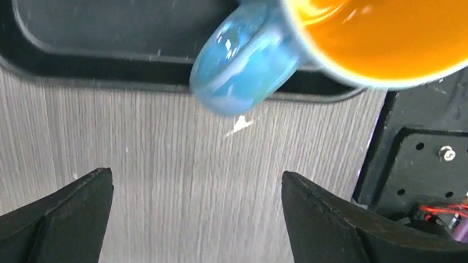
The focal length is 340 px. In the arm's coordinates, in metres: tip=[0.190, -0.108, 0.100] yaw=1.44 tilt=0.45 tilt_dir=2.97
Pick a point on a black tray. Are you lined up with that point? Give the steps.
Black tray: pixel (92, 16)
Going straight down, the gripper lands at: (195, 108)
Error right in the image ≈ -0.061 m
Error up in the image ≈ 0.061 m
Image right, in the arm's axes = (cos(yaw), sin(yaw)) = (cos(1.44), sin(1.44)) = (0.130, 0.991)
Image up, in the arm's axes = (-sin(yaw), cos(yaw)) = (-0.991, 0.130)
Move = error right × image right + error up × image up = -0.061 × (0.130, 0.991) + 0.061 × (-0.991, 0.130) = (-0.068, -0.053) m
New position = tip + move = (0.190, -0.108) + (-0.068, -0.053) = (0.122, -0.161) m
Length of the move = √((-0.068)² + (-0.053)²) = 0.086 m
Lined up (within 0.02 m)? 0.086 ≥ 0.02, so no
